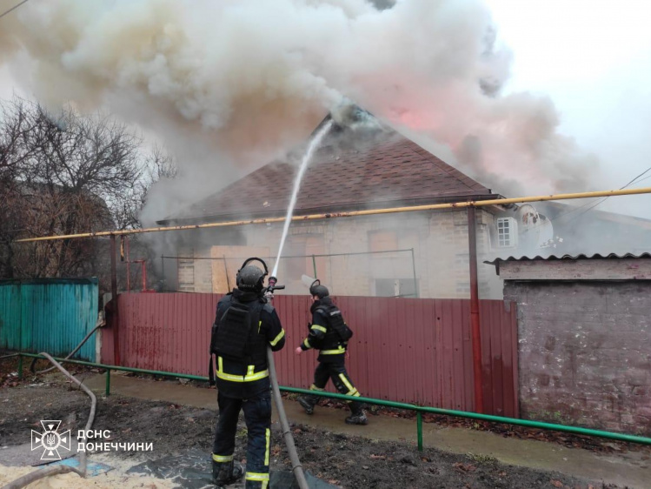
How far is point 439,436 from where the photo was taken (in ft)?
14.6

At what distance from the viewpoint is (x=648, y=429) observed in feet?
13.2

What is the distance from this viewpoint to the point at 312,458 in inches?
153

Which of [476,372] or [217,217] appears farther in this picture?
[217,217]

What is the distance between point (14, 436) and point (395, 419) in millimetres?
4119

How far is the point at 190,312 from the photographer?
6.92 metres

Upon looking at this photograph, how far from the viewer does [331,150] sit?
11.4 metres

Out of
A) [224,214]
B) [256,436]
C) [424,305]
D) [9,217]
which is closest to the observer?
[256,436]

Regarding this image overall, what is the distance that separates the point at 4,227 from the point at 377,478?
8.24m

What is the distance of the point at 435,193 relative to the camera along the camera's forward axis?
8.37 meters

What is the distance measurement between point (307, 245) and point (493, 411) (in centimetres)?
648

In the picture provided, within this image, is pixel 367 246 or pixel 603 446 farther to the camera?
pixel 367 246

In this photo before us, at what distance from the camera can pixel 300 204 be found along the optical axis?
994 cm

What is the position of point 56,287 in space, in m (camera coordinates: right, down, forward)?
(-5.16, 0.82, 8.15)

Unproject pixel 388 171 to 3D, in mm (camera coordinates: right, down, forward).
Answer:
(1451, -1682, 9857)

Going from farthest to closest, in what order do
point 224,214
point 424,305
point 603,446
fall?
point 224,214
point 424,305
point 603,446

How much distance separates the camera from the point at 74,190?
11.8 m

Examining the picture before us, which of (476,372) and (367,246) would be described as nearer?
(476,372)

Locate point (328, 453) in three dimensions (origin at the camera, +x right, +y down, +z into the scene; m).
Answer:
(0.03, 1.95, 3.97)

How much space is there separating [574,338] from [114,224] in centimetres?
1290

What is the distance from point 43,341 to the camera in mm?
8304

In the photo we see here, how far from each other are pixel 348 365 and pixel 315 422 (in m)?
0.96

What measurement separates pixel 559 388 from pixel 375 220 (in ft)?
18.1
